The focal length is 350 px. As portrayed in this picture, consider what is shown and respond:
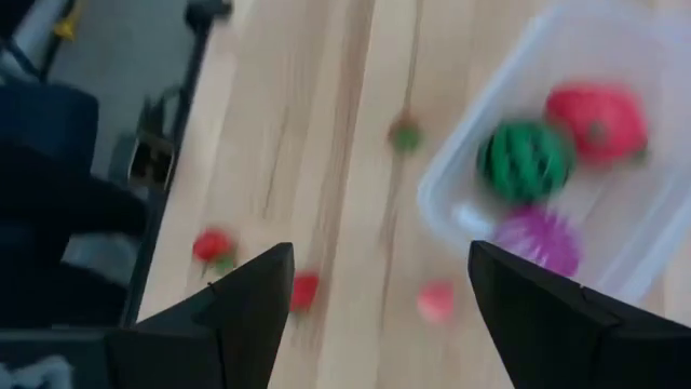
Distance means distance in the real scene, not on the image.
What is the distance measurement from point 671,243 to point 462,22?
239 millimetres

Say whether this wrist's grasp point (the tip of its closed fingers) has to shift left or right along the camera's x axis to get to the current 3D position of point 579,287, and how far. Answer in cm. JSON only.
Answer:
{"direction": "right", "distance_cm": 3.8}

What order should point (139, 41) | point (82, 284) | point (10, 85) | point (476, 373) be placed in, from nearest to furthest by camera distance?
point (476, 373)
point (82, 284)
point (10, 85)
point (139, 41)

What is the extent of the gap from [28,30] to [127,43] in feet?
1.972

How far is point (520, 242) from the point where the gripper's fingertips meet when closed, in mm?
157

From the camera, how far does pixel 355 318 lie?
0.282 meters

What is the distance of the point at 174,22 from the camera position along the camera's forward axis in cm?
159.7

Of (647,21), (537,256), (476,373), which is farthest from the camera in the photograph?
(647,21)

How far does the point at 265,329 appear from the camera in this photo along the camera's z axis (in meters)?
0.080

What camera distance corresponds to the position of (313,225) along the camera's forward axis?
1.012 ft

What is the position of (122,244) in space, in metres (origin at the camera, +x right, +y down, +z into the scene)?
(-0.842, 0.181, 1.300)

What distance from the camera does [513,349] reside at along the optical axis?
82 millimetres

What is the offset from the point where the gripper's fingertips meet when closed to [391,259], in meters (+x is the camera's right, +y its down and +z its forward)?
(0.026, 0.033, 0.176)

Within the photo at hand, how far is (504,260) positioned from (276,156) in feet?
0.896

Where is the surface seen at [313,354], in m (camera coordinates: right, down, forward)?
(-0.027, 0.129, 0.284)

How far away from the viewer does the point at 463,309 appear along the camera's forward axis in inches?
10.38

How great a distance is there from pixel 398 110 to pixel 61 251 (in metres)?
0.986

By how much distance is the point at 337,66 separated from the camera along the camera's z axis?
0.339 meters

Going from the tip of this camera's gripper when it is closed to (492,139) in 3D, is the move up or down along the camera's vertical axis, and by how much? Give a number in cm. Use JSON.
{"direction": "up", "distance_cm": 5.7}

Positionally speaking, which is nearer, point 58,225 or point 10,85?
point 58,225

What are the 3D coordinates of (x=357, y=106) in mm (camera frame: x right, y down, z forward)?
(10, -84, 324)

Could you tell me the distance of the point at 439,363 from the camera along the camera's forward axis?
0.852ft

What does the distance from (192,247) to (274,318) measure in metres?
0.244

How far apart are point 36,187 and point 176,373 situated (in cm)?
95.7

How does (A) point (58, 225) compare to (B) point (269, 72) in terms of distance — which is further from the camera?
(A) point (58, 225)

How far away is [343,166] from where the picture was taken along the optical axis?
0.314 meters

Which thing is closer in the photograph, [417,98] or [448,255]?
[448,255]
